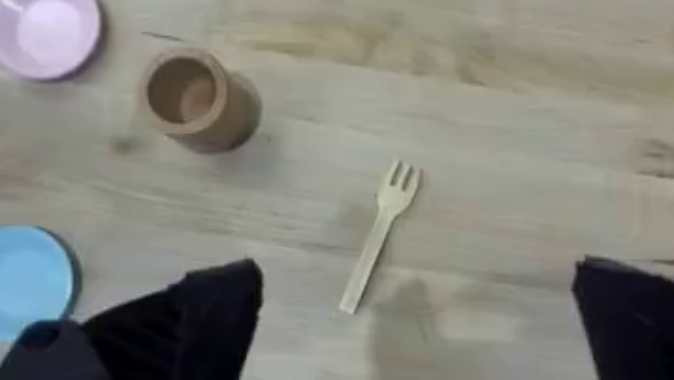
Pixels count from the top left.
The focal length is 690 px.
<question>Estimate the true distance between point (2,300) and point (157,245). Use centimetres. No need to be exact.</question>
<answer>11</answer>
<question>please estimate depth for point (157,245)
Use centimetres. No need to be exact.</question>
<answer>50</answer>
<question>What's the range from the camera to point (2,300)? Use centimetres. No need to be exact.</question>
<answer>50</answer>
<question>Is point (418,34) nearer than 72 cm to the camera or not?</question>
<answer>Yes</answer>
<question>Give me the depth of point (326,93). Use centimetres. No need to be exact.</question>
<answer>50</answer>
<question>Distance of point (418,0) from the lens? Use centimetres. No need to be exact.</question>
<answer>50</answer>
